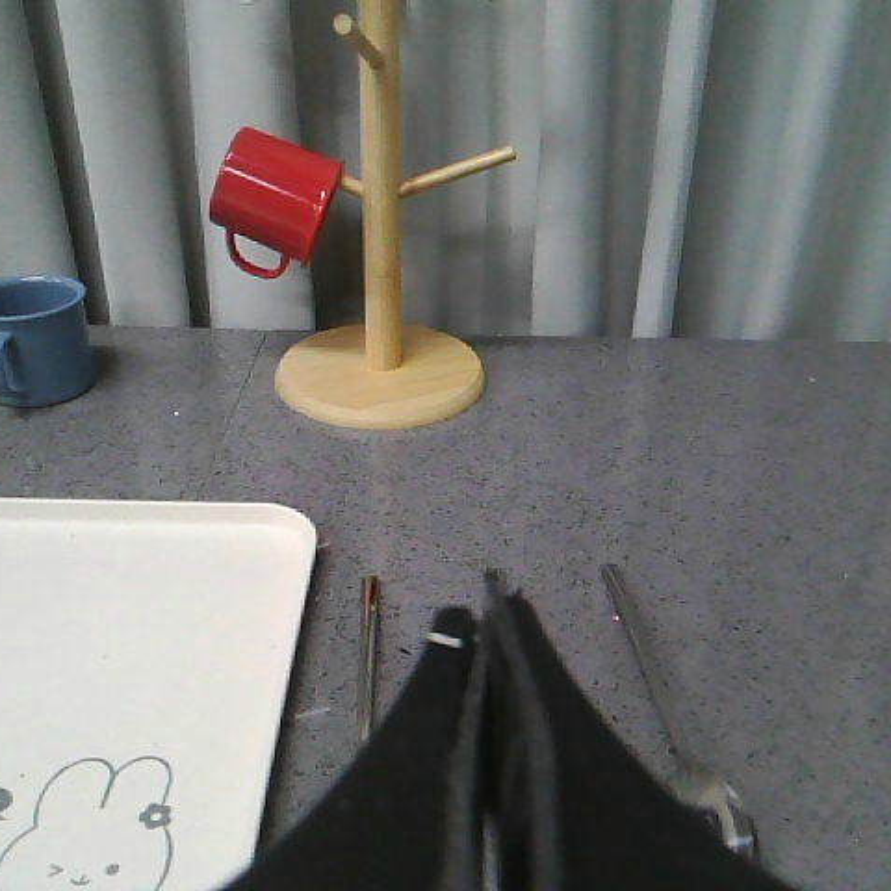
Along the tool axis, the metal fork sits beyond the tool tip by 197 millimetres.
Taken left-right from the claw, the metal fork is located 86 millimetres to the right.
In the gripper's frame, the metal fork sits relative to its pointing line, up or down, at 194 millimetres down.
